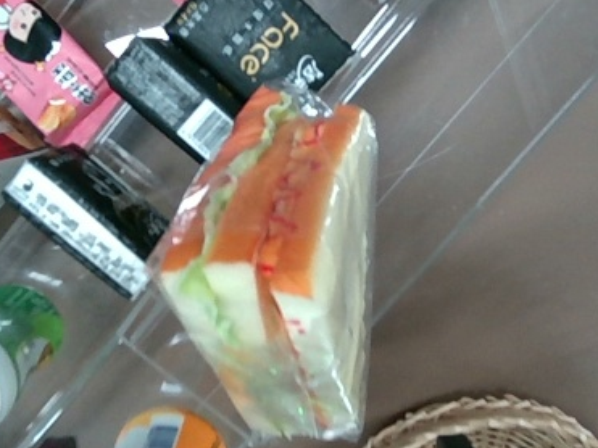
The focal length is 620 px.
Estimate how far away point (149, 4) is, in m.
0.39
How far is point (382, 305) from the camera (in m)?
0.43
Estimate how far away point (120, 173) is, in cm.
37.9
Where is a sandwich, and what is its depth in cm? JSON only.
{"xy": [281, 271], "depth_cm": 16.0}
